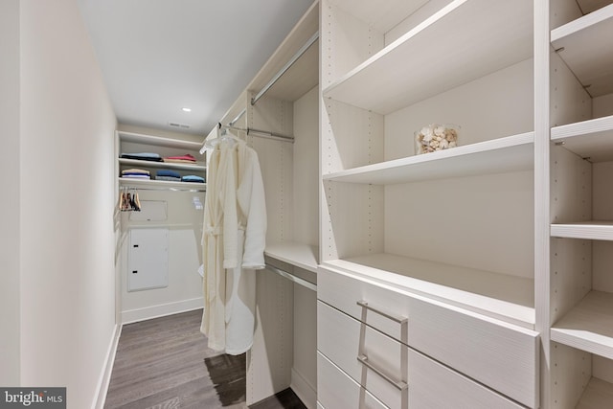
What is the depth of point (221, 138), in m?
1.749
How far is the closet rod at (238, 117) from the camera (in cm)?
211.7
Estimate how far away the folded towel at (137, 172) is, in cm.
306.2
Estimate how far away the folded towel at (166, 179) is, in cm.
328.9
